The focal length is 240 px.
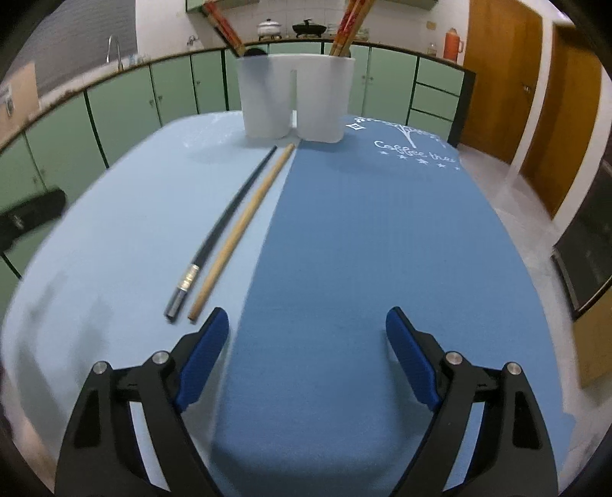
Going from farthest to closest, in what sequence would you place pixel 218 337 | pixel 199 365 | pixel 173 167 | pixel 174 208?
pixel 173 167 > pixel 174 208 > pixel 218 337 > pixel 199 365

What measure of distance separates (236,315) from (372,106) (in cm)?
193.3

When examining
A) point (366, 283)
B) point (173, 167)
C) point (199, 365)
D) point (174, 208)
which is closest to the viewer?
point (199, 365)

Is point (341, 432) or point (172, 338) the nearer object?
point (341, 432)

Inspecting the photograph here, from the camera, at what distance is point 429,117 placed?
1.441 metres

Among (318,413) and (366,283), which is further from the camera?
(366,283)

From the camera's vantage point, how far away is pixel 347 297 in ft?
0.453

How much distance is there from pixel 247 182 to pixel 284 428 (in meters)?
0.201

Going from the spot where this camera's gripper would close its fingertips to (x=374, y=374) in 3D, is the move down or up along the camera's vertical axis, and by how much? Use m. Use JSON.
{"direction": "down", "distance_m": 0.028}

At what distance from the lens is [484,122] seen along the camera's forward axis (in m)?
1.596

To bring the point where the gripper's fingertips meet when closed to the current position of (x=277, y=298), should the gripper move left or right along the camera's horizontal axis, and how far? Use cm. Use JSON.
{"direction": "left", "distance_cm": 1.8}

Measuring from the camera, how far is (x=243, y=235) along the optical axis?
171 mm

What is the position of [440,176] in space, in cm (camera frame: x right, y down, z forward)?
(16.9, -9.3, 25.0)

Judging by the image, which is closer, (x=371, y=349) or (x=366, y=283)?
(x=371, y=349)

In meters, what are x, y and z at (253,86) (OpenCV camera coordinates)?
(-0.066, -0.206, 0.239)

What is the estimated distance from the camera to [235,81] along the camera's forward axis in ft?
5.508

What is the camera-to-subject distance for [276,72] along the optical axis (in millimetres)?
222

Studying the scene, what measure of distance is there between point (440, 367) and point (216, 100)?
2338 millimetres

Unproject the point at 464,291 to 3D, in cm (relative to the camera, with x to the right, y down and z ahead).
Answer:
(11.5, 3.0, 14.1)

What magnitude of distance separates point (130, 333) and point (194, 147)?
27.1cm

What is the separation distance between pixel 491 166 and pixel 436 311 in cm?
235.7

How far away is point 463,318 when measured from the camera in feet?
0.413

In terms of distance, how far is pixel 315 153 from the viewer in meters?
0.267

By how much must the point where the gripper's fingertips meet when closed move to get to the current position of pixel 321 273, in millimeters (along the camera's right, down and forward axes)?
(9, -22, 21)

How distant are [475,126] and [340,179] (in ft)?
8.273

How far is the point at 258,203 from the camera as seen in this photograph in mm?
192

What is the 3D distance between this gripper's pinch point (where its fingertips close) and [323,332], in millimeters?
13
